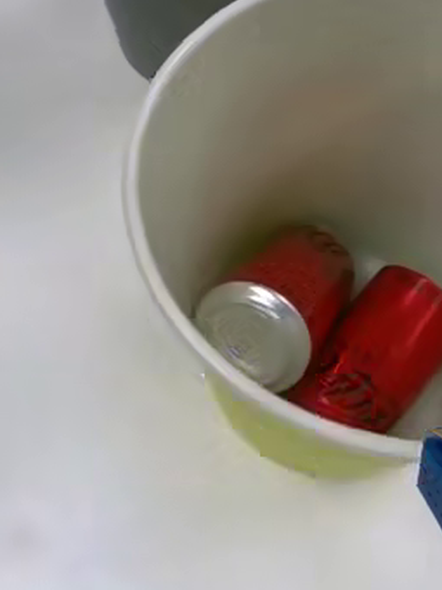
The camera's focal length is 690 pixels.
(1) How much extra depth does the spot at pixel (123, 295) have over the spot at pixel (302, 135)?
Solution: 5.3in
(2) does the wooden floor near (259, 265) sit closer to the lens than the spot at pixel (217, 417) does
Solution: not found
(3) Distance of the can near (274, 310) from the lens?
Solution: 14.2in
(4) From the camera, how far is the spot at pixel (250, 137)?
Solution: 13.8in
